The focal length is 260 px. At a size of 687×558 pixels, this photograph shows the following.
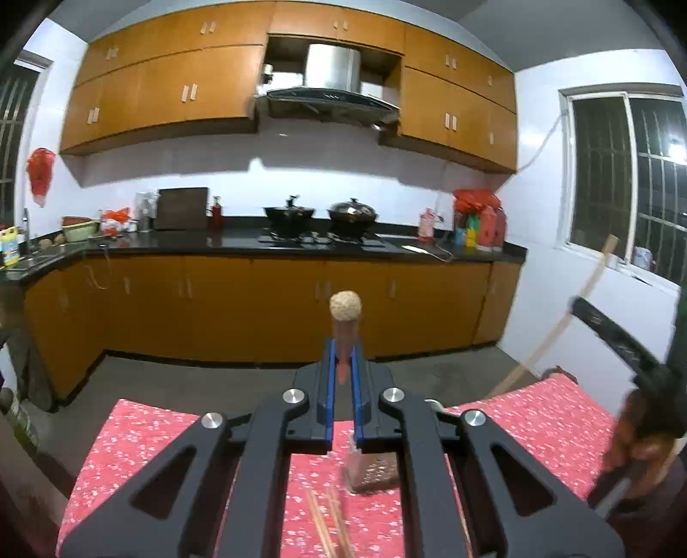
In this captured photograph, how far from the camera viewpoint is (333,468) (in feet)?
1.131

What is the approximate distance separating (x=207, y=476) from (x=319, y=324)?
1.413m

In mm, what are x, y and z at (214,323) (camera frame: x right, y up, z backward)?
(-693, -238, -1303)

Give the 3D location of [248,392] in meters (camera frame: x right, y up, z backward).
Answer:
(-0.502, -0.603, -1.255)

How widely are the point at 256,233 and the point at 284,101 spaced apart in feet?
2.660

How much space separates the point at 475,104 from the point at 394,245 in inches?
49.20

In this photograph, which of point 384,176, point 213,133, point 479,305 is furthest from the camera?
point 384,176

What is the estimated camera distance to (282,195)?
1.704m

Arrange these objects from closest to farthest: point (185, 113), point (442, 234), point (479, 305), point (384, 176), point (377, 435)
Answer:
point (377, 435), point (185, 113), point (479, 305), point (384, 176), point (442, 234)

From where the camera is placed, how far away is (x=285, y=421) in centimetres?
6.8

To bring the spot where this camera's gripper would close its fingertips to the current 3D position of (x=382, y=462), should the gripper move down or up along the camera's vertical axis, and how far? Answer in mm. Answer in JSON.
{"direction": "down", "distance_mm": 198}

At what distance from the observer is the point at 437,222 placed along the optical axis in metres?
2.015

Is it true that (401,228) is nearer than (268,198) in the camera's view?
No

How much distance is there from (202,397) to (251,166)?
146.1 centimetres

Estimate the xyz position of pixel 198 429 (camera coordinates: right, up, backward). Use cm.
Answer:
(-4.1, -4.2, -5.7)

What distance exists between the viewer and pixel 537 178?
4.809 feet

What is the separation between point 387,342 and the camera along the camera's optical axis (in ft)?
5.198

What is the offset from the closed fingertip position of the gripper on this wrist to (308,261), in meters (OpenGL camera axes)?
(-0.168, 0.130, -1.188)

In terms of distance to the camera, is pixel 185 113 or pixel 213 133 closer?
pixel 185 113

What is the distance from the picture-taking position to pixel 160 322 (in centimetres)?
122.4

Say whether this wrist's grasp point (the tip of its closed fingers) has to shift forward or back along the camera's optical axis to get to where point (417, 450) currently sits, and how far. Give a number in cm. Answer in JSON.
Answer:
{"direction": "back", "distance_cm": 7.6}

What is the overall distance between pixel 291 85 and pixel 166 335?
181.2cm

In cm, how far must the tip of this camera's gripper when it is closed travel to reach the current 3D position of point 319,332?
135.9

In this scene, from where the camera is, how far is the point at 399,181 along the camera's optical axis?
1.853 metres

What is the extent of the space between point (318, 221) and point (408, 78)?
117.5 cm

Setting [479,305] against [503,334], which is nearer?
[479,305]

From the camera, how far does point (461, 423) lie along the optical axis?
0.209 feet
